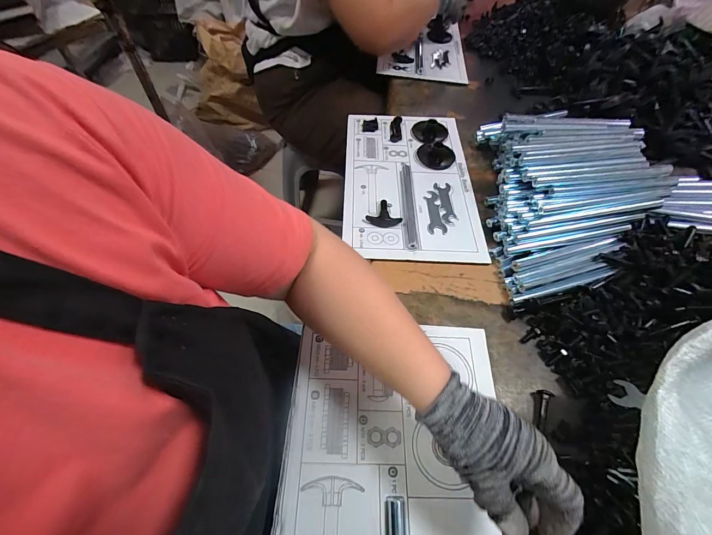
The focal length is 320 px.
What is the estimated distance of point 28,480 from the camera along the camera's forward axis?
0.138 meters

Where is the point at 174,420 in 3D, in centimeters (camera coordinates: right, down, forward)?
(-10.3, 8.7, 18.1)

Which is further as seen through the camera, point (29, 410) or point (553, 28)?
point (553, 28)

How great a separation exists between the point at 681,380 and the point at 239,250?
1.259 feet

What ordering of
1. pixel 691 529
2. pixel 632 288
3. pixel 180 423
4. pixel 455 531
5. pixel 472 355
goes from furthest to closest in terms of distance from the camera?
pixel 632 288 > pixel 472 355 > pixel 455 531 > pixel 691 529 > pixel 180 423

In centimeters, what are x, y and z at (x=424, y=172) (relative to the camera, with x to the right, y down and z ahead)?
(12.8, -17.8, 59.8)

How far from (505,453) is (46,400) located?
0.262 meters

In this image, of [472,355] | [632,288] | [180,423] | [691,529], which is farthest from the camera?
[632,288]

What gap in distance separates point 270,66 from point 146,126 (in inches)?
31.94

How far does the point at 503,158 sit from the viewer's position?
59.6cm

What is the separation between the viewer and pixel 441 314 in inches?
17.13

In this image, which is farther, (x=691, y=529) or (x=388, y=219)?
(x=388, y=219)

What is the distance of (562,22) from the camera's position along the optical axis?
799mm

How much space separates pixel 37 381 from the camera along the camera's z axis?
13.3 cm

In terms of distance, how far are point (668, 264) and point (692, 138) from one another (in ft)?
1.419

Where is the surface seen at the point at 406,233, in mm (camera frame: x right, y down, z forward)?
(80, -53, 505)

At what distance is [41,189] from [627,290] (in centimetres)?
57.8

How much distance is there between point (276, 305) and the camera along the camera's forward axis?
2.601 ft

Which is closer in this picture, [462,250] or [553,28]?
[462,250]

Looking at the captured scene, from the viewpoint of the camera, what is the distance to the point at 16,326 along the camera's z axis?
0.426 feet

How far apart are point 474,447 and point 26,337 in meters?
0.262

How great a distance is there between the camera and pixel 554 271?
448 millimetres

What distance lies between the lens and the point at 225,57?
5.223ft
